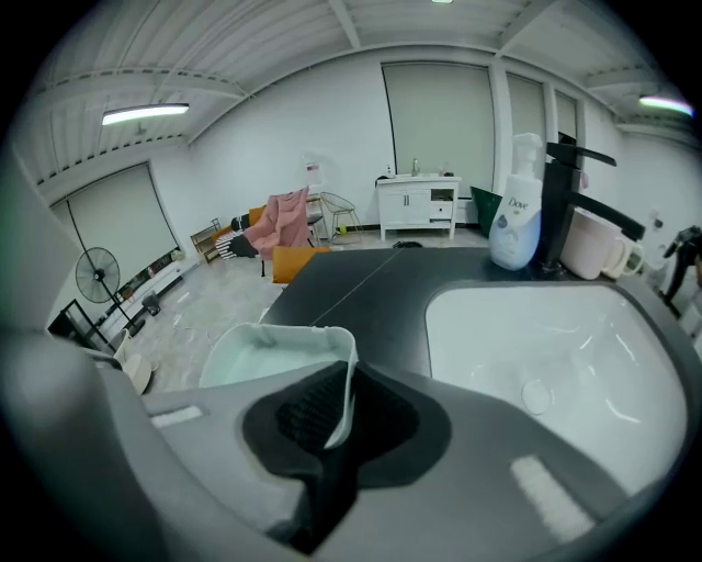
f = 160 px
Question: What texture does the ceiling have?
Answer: Ridged, with parallel corrugated lines

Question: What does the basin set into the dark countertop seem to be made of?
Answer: It seems to be made of glossy white ceramic.

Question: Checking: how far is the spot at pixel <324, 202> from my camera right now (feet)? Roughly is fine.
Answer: 7

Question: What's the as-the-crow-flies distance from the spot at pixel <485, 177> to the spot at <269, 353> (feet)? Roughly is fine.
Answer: 10

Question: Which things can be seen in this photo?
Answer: There is a sink with a black faucet, a pump bottle, a pale plastic container held by a gripper, a mug, a standing fan, a white cabinet, and a pink cloth draped over furniture.

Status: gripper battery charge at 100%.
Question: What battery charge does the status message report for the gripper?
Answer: The gripper's battery charge is reported as 100%.

